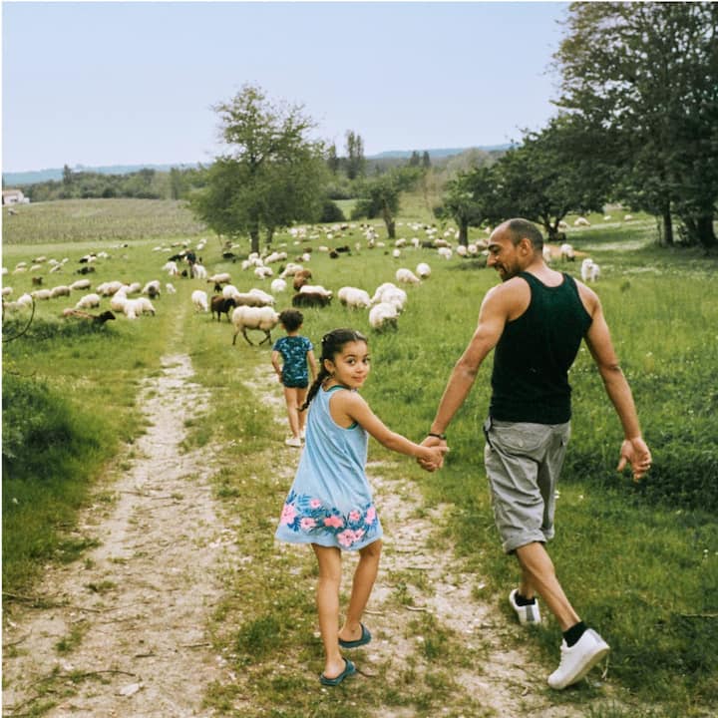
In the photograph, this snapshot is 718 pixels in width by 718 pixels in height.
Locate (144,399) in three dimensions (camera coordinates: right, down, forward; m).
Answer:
(-3.82, 0.72, 12.10)

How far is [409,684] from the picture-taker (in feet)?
13.4

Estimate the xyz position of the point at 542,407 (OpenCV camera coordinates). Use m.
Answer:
(1.15, 0.30, 4.25)

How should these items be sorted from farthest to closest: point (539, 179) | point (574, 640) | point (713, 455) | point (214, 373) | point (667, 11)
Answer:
point (539, 179)
point (667, 11)
point (214, 373)
point (713, 455)
point (574, 640)

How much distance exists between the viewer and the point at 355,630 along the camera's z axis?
4.44 m

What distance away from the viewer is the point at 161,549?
6.24m

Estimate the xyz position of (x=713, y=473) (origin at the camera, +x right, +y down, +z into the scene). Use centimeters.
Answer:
(343, 110, 657)

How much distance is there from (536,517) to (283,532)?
61.0 inches

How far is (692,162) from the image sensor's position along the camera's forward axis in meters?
26.4

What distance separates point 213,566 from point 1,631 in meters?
1.69

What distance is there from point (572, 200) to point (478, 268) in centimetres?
725

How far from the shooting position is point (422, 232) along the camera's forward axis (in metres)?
56.6

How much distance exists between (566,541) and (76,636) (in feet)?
12.8

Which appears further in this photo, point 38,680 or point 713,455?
point 713,455

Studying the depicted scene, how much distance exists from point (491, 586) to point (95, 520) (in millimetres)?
4048

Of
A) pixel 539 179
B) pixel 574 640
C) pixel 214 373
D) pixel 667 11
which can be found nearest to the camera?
pixel 574 640

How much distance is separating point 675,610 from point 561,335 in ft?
7.10

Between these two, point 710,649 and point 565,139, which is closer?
point 710,649

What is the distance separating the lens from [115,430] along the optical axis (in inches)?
380

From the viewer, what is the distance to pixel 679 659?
13.6 feet

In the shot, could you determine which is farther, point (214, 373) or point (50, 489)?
point (214, 373)

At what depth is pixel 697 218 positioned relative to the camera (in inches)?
1070

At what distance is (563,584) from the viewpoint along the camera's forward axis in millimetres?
5113
